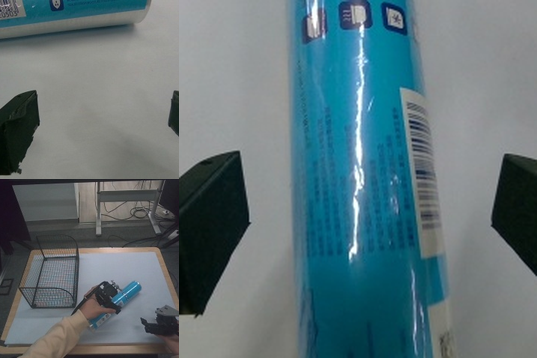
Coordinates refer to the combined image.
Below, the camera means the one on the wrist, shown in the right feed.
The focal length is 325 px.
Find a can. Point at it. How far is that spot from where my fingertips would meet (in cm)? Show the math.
Where the fingertips would meet: pixel (363, 165), depth ~ 10.8 cm
Can: pixel (361, 185), depth ~ 10.8 cm
Forward = object depth - fingertip depth = 10.8 - 10.8 = 0.0 cm
Right of the fingertips ~ -0.1 cm
Down from the fingertips ~ 0.7 cm
Straight-line distance = sqrt(forward**2 + right**2 + down**2) = sqrt(0.0**2 + (-0.1)**2 + 0.7**2) = 0.7 cm
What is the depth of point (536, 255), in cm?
8.7
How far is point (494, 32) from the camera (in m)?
0.185
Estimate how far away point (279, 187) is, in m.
0.165
